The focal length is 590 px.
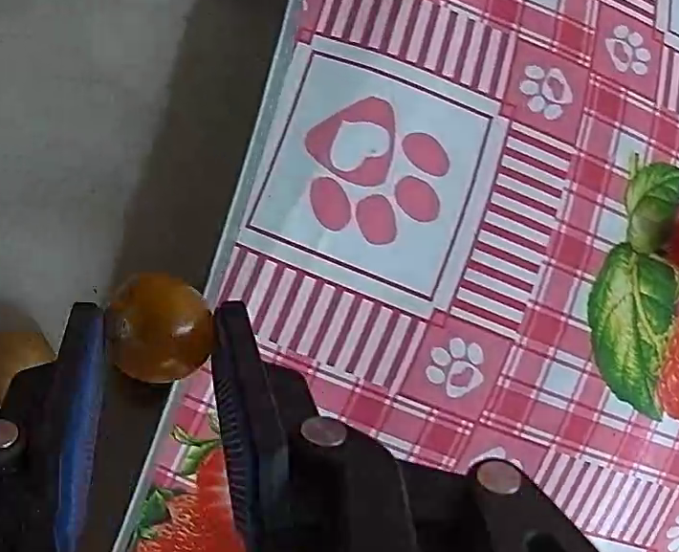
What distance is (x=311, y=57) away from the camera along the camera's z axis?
0.610 ft

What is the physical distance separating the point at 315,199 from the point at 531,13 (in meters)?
0.10

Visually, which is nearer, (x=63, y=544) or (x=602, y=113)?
(x=63, y=544)

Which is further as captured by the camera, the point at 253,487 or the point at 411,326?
the point at 411,326

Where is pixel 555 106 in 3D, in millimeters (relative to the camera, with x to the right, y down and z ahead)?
(77, -53, 188)

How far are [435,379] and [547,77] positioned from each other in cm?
10.5

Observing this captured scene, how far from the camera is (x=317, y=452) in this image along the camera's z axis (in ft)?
0.26

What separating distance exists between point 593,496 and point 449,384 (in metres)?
0.07

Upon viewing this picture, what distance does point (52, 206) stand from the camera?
0.18m

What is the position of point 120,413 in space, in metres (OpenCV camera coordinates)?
(-0.068, 0.047, 0.179)

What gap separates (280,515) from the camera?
72 millimetres

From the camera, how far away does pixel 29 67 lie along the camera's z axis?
178 millimetres

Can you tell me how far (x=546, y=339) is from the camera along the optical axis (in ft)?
0.62

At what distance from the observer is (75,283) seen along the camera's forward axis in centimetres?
18.0

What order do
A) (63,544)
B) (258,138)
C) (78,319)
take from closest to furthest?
(63,544)
(78,319)
(258,138)

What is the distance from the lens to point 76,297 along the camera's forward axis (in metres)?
0.18

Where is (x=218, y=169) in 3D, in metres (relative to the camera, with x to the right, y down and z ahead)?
(-0.038, -0.033, 0.181)

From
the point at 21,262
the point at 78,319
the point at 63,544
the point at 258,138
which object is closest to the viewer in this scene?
the point at 63,544

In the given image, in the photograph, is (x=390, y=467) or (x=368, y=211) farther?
(x=368, y=211)

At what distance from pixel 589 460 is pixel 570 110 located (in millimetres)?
118

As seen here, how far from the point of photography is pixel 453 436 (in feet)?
0.62

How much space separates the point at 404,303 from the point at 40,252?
121 millimetres

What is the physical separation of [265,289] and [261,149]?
0.145 feet
